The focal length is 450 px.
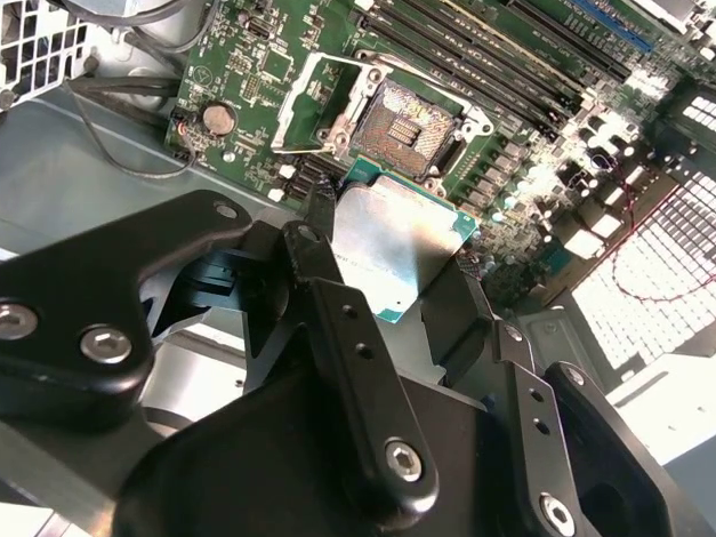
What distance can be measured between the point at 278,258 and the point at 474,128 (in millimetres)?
227

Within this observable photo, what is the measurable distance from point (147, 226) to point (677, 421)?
0.622 metres

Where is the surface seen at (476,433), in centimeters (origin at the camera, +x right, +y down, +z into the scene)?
(2.3, 3.2, 8.7)

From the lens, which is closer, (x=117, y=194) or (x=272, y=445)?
(x=272, y=445)

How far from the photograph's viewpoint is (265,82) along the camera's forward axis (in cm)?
28.8

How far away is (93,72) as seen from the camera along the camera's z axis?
0.988ft

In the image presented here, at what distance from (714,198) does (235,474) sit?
30.7 centimetres

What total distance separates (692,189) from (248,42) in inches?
11.30

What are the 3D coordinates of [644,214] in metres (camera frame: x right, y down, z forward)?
(0.191, -0.036, 0.299)

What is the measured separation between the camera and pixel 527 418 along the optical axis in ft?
0.284

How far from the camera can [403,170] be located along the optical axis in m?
0.318

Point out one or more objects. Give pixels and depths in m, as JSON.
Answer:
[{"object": "cpu cover", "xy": [290, 98], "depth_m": 0.290}]

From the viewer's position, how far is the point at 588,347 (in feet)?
0.982

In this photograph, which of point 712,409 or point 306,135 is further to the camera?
point 712,409

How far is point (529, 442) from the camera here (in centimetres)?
8.0

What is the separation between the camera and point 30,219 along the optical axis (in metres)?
0.216

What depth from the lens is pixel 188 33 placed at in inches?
11.18

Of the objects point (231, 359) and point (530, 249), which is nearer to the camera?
point (231, 359)
